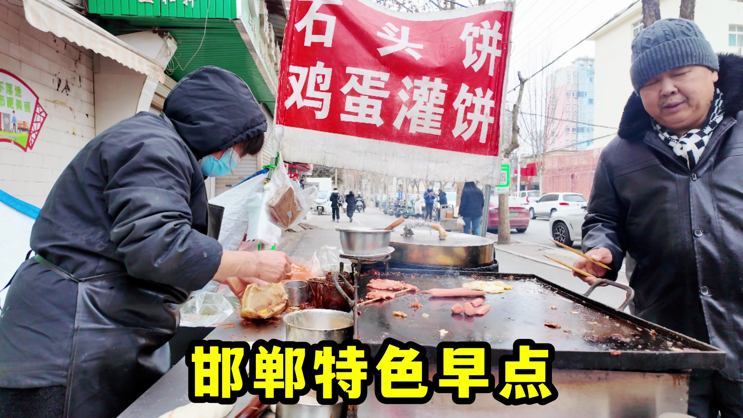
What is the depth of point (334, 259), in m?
3.89
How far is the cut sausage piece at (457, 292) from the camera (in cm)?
211.5
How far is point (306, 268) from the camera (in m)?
3.24
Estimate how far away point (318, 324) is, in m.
1.70
